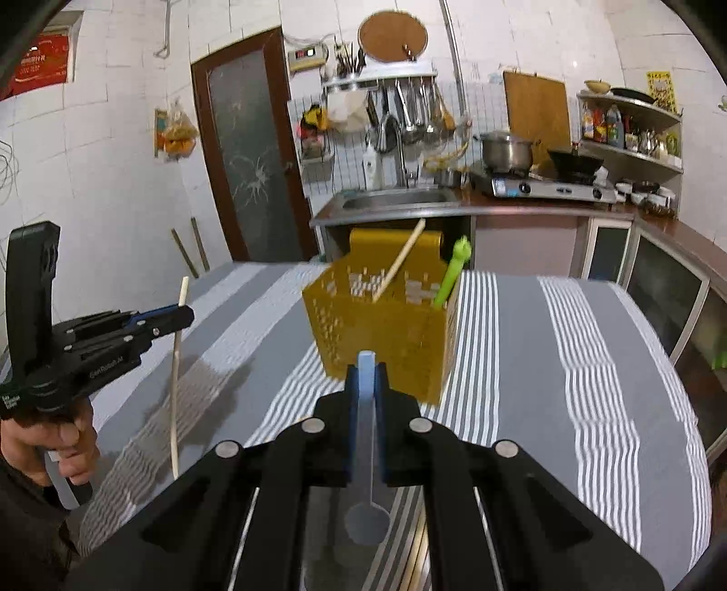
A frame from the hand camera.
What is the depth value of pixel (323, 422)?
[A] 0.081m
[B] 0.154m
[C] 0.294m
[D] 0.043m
[A]
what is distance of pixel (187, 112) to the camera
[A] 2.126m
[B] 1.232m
[B]
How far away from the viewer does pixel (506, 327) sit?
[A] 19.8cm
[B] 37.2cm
[B]
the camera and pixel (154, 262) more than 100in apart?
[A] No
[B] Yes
[A]
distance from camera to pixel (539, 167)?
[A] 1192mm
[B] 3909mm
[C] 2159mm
[A]
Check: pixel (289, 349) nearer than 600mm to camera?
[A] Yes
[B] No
[A]
